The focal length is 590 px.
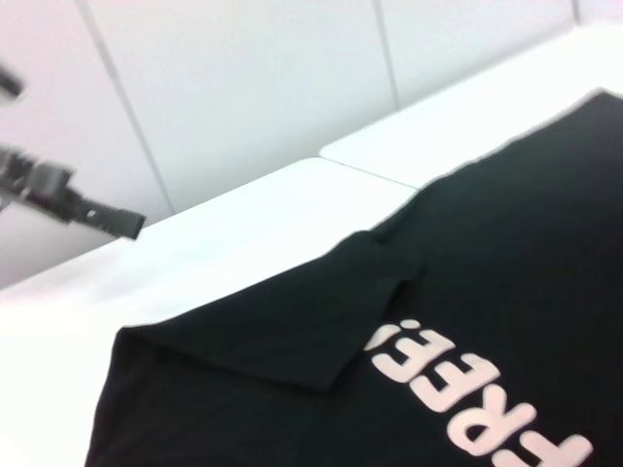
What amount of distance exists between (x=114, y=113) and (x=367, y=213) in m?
0.37

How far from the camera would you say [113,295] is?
0.61 meters

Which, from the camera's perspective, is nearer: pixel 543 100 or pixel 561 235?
pixel 561 235

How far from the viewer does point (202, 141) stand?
0.83 m

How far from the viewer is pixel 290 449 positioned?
1.200ft

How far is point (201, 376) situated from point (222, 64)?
501 mm

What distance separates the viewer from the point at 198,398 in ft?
1.40

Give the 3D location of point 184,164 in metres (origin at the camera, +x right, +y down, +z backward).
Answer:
(-0.187, -0.098, -0.832)

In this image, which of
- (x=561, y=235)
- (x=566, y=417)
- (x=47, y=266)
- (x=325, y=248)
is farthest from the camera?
(x=47, y=266)

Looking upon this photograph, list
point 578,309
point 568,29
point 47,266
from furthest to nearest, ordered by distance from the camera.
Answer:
point 568,29
point 47,266
point 578,309

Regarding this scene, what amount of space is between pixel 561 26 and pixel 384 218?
2.233 ft

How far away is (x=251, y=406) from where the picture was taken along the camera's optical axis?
408 mm

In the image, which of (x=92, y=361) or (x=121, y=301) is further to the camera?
(x=121, y=301)

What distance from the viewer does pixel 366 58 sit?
912 millimetres

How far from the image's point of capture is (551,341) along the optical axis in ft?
1.31

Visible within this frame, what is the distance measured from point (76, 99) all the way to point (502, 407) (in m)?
0.63

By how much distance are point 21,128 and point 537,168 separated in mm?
608

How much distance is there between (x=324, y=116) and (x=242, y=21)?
18.6cm

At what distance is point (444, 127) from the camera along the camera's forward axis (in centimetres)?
81.5

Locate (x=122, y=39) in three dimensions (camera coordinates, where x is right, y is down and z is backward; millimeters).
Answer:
(-246, -246, -749)

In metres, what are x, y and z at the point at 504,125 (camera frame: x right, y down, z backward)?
(0.242, -0.141, -0.766)

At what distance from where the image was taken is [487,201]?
1.958 ft
